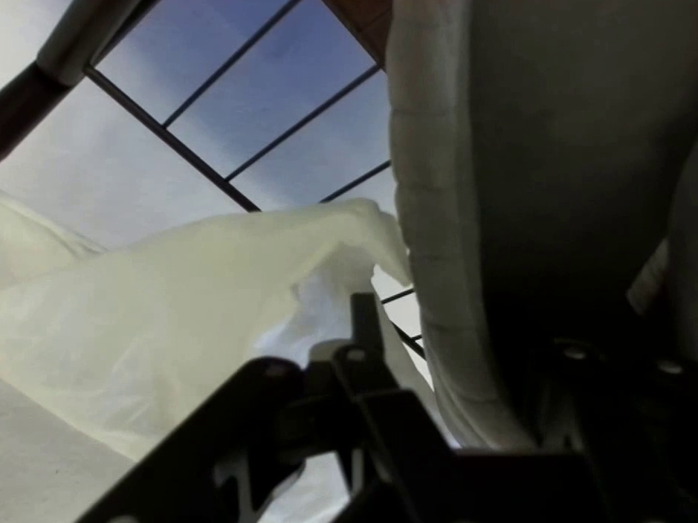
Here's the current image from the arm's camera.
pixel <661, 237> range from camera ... 15 centimeters.
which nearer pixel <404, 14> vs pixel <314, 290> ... Pixel <404, 14>.
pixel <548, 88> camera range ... 13 centimeters.
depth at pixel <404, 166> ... 12 centimeters.
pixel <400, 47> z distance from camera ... 11 centimeters.
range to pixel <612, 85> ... 13 centimeters.
